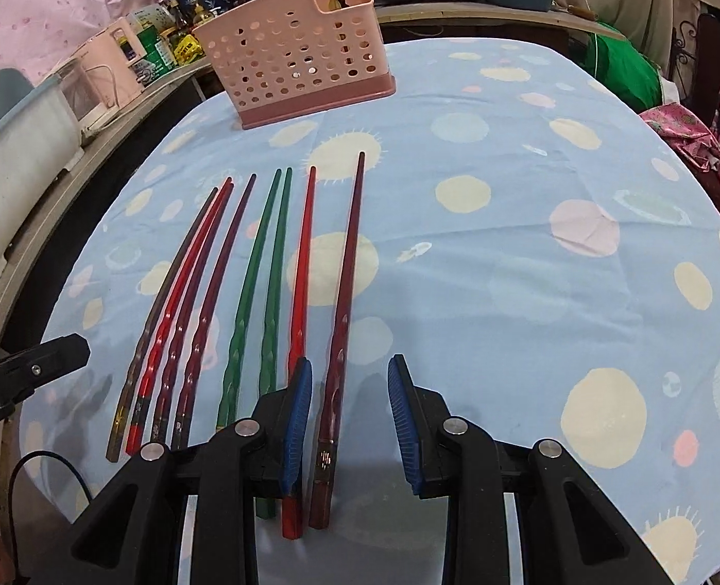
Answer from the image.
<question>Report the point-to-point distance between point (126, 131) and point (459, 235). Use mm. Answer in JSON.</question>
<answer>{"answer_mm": 555}</answer>
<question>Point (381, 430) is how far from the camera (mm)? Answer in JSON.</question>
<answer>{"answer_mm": 126}</answer>
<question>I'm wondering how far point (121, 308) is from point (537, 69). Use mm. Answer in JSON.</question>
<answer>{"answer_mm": 520}</answer>
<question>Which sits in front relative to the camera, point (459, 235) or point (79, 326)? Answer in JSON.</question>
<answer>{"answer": "point (459, 235)"}</answer>
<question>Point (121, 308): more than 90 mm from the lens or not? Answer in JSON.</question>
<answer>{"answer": true}</answer>
